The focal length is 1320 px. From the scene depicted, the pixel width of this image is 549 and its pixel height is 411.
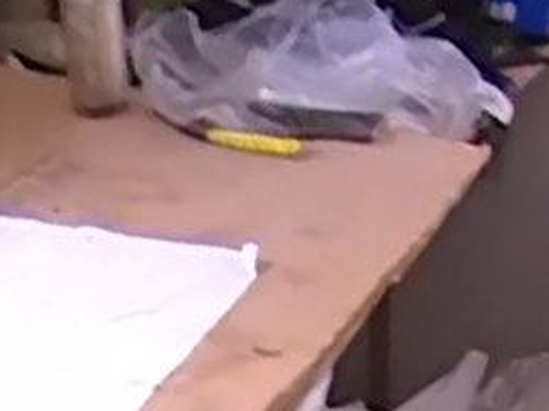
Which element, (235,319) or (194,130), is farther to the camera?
(194,130)

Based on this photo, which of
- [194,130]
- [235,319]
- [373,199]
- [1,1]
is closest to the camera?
[235,319]

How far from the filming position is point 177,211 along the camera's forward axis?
1.433 m

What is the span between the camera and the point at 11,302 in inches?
47.89

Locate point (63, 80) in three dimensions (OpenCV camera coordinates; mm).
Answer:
(-282, -167, 1771)

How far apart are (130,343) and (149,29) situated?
25.07 inches

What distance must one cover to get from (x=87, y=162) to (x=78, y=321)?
14.29 inches

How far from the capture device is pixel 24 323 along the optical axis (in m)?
1.207

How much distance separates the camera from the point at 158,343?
1.223 metres

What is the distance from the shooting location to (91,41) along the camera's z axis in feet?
5.509

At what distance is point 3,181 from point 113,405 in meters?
0.434

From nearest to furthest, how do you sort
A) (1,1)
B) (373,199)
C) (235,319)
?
(235,319)
(373,199)
(1,1)

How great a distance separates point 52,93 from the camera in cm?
176.4

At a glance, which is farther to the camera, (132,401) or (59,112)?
(59,112)

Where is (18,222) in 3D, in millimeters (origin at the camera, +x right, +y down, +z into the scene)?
(-259, 17, 1331)

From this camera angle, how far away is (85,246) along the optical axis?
131.4 centimetres

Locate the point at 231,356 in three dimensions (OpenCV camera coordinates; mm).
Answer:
(-36, 126, 1104)

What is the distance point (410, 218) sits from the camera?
4.364ft

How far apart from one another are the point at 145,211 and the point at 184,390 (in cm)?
40.2

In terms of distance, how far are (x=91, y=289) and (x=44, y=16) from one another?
3.302ft

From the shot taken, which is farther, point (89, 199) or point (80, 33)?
point (80, 33)

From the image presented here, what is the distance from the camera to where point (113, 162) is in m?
1.524

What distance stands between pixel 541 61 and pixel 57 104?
71.1 cm
